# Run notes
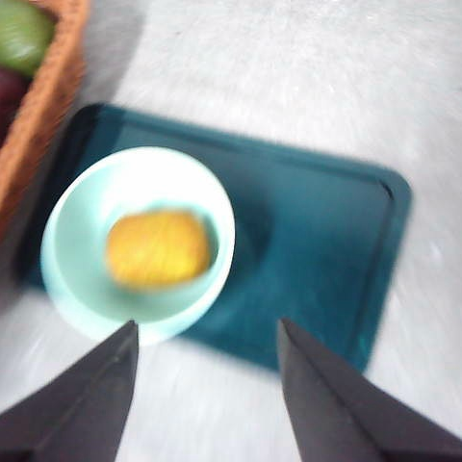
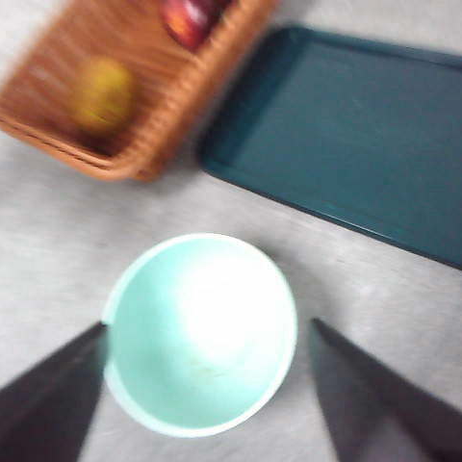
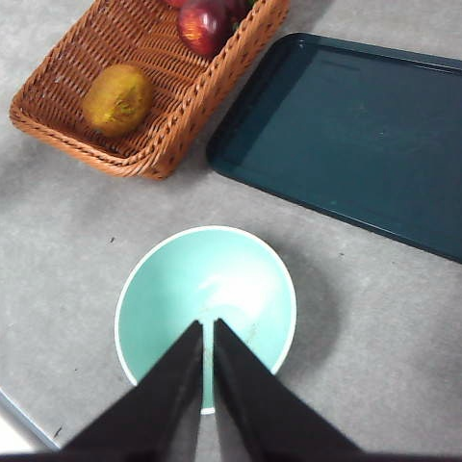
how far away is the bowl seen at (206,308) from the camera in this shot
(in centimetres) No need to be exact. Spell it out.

thirty-three centimetres

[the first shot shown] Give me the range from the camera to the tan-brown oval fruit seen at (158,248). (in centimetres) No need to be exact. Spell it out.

twenty-seven centimetres

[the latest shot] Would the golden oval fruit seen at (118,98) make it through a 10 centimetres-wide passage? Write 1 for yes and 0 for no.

1

